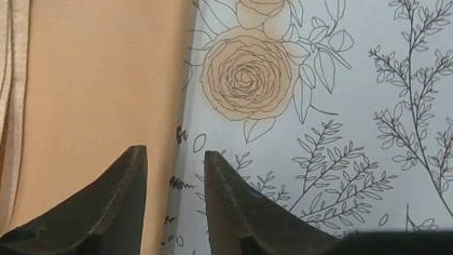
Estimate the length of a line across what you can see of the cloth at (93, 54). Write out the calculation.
Actual span ≈ 7.1 cm
Edges: (29, 49), (182, 63)
Span in pixels = √((182 − 29)² + (63 − 49)²) = 154 px
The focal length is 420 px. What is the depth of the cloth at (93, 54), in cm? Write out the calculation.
Depth = focal length × actual span / span in pixels = 420 × 7.1 / 154 = 19.4 cm
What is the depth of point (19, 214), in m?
0.197
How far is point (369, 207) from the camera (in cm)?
17.8
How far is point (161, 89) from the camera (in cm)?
18.4
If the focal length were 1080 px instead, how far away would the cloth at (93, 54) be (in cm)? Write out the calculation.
Depth = focal length × actual span / span in pixels = 1080 × 7.1 / 154 = 49.8 cm
